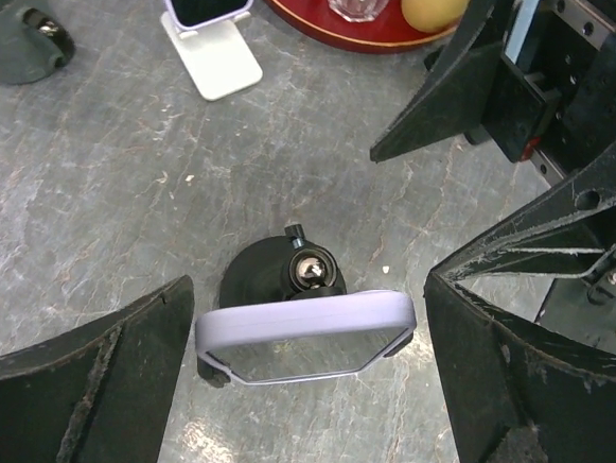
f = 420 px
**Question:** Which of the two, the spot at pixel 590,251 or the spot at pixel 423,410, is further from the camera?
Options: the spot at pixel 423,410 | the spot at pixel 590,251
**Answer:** the spot at pixel 423,410

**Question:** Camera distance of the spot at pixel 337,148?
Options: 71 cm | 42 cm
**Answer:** 42 cm

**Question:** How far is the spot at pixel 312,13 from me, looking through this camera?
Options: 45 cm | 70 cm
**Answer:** 45 cm

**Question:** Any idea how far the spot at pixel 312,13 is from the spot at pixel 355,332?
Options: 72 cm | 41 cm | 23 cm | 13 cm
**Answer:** 41 cm

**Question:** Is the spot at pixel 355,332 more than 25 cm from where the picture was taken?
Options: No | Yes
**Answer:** No

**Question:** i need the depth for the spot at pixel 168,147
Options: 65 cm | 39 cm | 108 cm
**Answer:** 39 cm

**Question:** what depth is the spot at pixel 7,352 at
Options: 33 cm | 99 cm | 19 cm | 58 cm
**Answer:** 33 cm

